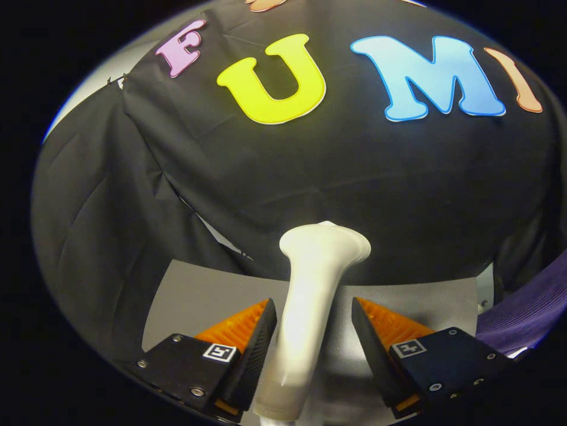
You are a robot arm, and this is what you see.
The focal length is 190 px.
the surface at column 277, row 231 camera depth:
750 mm
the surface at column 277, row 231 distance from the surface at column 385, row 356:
699 mm
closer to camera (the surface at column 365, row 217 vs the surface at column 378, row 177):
the surface at column 378, row 177
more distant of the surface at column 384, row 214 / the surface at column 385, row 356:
the surface at column 384, row 214
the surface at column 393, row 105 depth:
346 mm
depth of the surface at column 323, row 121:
460 mm
